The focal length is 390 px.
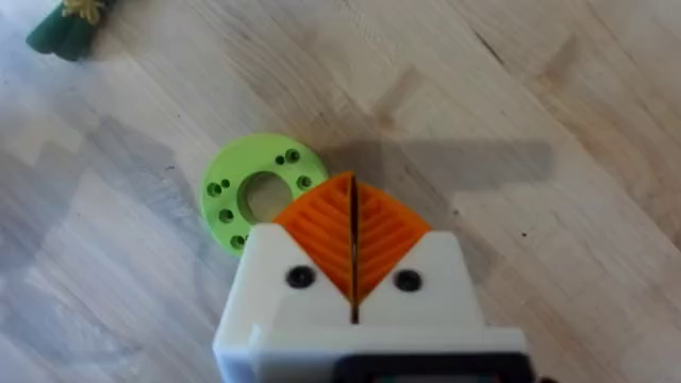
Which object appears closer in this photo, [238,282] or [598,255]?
[238,282]

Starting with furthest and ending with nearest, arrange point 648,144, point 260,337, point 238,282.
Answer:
1. point 648,144
2. point 238,282
3. point 260,337

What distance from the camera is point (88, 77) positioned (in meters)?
0.275

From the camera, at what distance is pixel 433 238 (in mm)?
164

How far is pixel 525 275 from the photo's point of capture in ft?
0.899

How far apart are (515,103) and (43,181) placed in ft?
1.112

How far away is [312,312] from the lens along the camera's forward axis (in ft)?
0.418

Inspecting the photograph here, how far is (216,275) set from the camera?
28.2 cm

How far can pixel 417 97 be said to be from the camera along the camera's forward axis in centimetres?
26.7

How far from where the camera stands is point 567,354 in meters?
0.278

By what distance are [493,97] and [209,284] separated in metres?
0.240

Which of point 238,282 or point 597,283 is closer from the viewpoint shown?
point 238,282

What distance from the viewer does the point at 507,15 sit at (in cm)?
26.1

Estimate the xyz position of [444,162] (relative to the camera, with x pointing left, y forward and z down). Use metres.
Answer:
(-0.069, 0.270, -0.016)

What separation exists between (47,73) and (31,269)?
14.3 centimetres

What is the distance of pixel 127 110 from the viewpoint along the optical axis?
275 mm

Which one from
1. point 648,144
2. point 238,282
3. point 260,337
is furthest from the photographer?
point 648,144

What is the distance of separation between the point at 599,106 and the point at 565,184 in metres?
0.057

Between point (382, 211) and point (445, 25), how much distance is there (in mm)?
157

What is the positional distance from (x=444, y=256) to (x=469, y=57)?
165 mm

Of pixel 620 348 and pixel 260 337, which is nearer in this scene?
pixel 260 337

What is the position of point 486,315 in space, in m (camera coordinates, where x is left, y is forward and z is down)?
(-0.101, 0.277, 0.092)

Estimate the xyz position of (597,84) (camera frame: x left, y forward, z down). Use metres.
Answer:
(-0.170, 0.262, -0.068)
